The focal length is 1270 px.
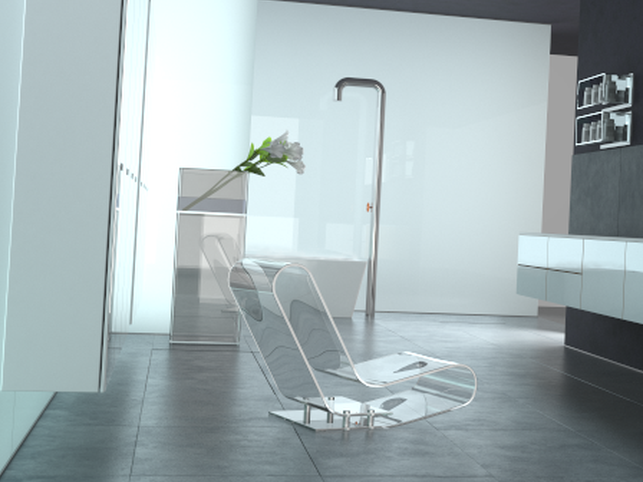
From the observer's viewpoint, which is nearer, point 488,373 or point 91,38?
point 91,38

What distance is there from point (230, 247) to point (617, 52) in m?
3.80

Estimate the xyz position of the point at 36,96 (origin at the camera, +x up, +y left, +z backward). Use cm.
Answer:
(59, 114, -530)

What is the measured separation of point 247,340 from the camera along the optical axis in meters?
11.6

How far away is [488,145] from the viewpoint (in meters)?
16.0

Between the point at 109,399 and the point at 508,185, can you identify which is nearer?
the point at 109,399

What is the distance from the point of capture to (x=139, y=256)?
9.68m

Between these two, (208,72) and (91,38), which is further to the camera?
(208,72)

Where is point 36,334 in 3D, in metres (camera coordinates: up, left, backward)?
(-0.37, 1.13, -5.33)

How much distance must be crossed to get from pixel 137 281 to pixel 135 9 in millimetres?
3455

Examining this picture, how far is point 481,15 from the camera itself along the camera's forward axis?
51.9 feet

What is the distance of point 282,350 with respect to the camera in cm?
691

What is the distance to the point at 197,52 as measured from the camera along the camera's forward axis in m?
11.8

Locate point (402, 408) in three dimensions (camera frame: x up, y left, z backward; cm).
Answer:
(-95, -46, -726)

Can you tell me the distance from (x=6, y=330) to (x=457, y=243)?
11.1m

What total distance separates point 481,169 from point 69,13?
11.1m

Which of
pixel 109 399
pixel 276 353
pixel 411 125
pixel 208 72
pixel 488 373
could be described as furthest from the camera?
pixel 411 125

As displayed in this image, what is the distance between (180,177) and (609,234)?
3.74m

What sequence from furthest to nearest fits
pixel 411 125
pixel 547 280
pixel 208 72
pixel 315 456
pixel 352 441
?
1. pixel 411 125
2. pixel 208 72
3. pixel 547 280
4. pixel 352 441
5. pixel 315 456

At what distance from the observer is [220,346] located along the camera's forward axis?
11.0 metres

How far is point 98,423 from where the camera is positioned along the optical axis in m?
6.79

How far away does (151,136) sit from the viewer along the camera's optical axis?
1121cm

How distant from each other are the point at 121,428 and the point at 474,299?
9832 millimetres
